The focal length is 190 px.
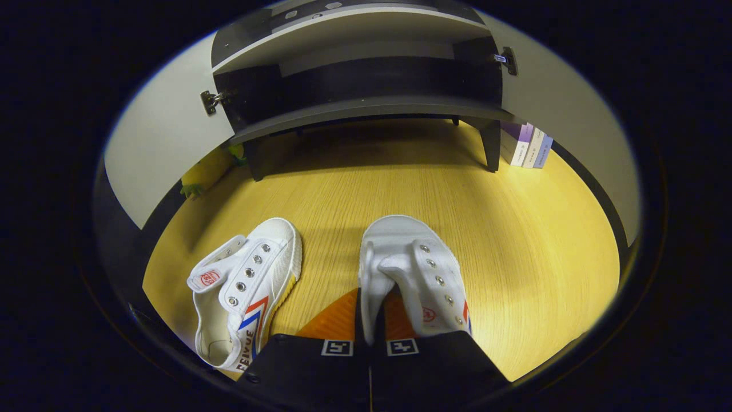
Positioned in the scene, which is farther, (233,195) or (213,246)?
(233,195)

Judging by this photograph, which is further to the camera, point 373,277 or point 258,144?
point 258,144

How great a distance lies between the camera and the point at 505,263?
0.150 metres

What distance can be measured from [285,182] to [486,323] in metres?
0.383

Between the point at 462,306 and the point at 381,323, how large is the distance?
54 mm

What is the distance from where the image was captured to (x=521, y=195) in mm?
208

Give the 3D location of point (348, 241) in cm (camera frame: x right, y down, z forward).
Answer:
(-2.2, 3.9, 20.8)

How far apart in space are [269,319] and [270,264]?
6.8 cm

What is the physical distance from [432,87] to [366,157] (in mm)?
240

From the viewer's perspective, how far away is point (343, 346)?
0.199 feet

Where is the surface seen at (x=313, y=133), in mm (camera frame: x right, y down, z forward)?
(-164, -266, 486)

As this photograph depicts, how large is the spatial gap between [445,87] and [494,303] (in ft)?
1.420

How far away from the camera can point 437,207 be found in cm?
22.2

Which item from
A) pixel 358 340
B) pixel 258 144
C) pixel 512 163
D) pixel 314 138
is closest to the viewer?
pixel 358 340

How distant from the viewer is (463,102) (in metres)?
0.188

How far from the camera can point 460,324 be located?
0.075 metres

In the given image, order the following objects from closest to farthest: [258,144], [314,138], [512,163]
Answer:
[512,163] → [258,144] → [314,138]

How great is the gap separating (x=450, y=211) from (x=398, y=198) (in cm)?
7.2

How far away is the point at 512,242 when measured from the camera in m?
0.164

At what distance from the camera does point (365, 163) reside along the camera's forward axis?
1.036 feet

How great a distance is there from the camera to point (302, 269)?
18.9cm

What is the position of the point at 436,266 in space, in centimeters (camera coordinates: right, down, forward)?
(5.2, 4.8, 12.5)

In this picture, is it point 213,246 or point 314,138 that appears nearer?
point 213,246
